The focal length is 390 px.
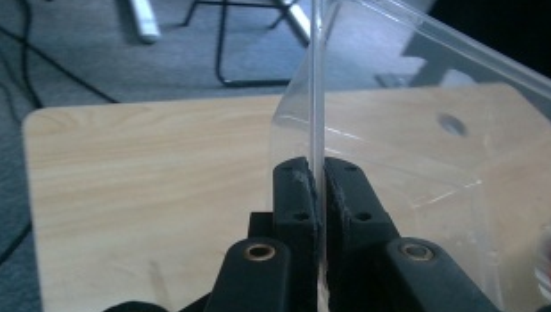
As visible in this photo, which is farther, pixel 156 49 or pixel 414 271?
pixel 156 49

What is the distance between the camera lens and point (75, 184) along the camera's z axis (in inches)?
13.32

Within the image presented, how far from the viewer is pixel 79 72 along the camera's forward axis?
4.240 ft

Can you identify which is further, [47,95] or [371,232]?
[47,95]

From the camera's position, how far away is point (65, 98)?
3.914ft

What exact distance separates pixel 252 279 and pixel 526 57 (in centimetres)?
171.8

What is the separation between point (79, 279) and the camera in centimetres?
28.6

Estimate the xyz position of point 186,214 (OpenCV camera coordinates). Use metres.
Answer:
(-0.081, 0.054, 0.350)

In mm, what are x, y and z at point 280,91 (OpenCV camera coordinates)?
(21, -248, 1526)

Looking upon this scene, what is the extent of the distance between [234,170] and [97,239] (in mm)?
147

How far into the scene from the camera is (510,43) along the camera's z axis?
149.4 centimetres

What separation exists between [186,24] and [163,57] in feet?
0.87

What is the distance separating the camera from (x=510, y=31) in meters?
1.46

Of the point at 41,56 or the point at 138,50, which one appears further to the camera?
the point at 138,50

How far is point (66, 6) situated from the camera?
150.4 cm

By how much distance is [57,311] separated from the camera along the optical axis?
268 millimetres

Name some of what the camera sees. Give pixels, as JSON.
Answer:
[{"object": "clear lid", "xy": [435, 143]}]

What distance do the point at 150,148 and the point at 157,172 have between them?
0.03 meters
